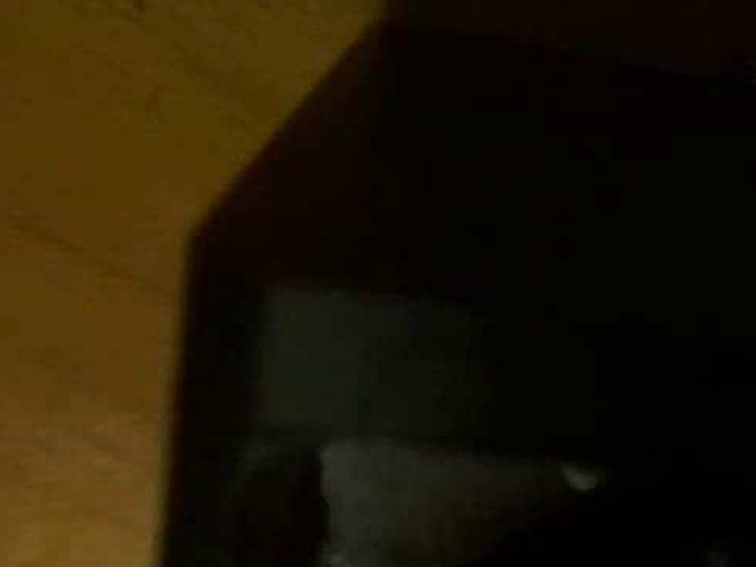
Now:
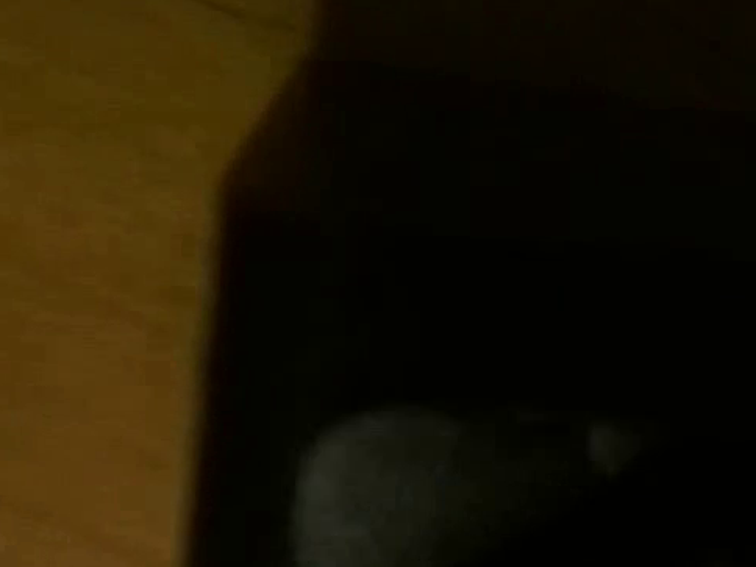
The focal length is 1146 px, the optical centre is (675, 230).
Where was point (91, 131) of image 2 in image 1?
[349, 6]
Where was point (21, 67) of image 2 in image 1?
out of view
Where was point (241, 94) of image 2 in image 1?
out of view
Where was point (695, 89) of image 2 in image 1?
out of view
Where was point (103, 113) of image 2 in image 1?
out of view
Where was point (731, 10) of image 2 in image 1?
out of view
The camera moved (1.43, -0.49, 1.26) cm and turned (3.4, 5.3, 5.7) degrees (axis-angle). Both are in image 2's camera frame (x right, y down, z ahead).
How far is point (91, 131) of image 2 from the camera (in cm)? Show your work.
Same point in image 1: (349, 6)
Lens distortion: small
With the camera's turn undone = (349, 6) rotated by (-3.4, -5.3, -5.7) degrees = (217, 109)
Shift in x = 217 − 91 = 126 px
Pixels from centre = 217 − 675 = -458 px
Depth = (focal length × move right − pixels from centre × move ahead) ÷ shift = (1146 × 1.43 − (-458) × 1.26) ÷ 126 = (1638.78 − (-577.08)) ÷ 126 = 2215.86 ÷ 126 = 17.6 cm
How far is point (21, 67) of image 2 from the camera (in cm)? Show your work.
Same point in image 1: out of view, so can't triangulate
Depth by eye ≈ 17.3 cm
